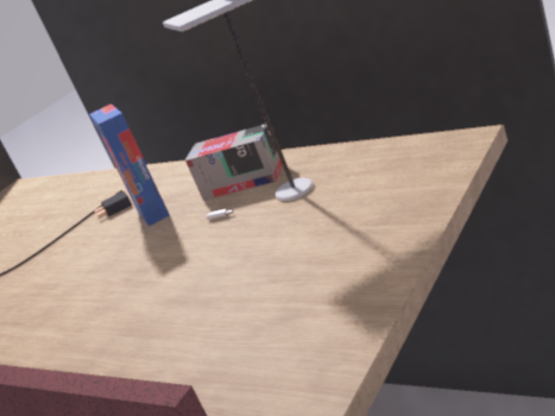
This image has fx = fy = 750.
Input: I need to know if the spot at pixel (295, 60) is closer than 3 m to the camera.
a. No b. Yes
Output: b
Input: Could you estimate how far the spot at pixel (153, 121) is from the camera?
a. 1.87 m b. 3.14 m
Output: a
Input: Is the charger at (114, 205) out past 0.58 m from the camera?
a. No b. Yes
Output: b
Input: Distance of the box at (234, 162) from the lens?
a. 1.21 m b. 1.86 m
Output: a
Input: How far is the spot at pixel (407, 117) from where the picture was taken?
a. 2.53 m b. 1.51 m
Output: b
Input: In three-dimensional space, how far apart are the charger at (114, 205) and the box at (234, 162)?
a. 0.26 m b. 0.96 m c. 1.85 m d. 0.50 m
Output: a
